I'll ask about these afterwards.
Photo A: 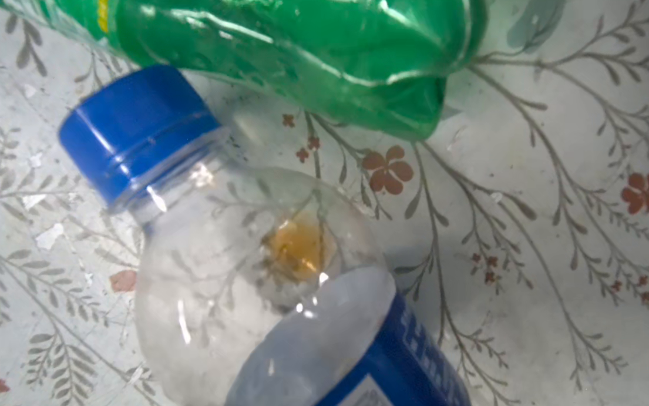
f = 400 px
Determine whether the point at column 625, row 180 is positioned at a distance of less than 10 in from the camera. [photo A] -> yes
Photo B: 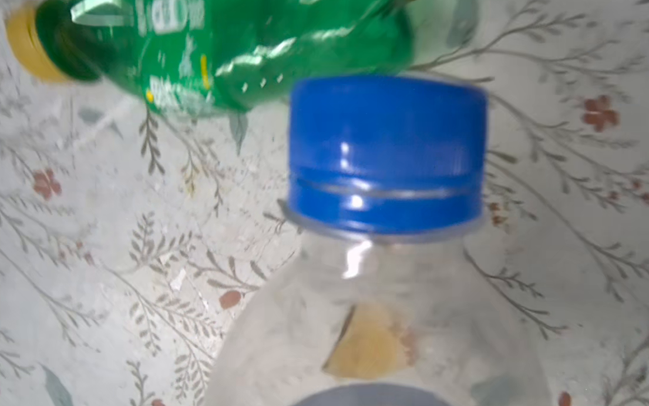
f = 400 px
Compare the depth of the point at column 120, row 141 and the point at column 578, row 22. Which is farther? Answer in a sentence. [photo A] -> Between the point at column 120, row 141 and the point at column 578, row 22, the one lying at greater depth is the point at column 578, row 22.
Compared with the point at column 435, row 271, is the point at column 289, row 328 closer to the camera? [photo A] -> yes
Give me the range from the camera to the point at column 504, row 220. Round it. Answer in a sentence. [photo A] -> Measured from the camera, the point at column 504, row 220 is 5 in away.
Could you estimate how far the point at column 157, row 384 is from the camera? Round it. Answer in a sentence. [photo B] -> The distance between the lens and the point at column 157, row 384 is 8 in.
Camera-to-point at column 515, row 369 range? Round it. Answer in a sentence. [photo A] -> The camera is separated from the point at column 515, row 369 by 6 in.
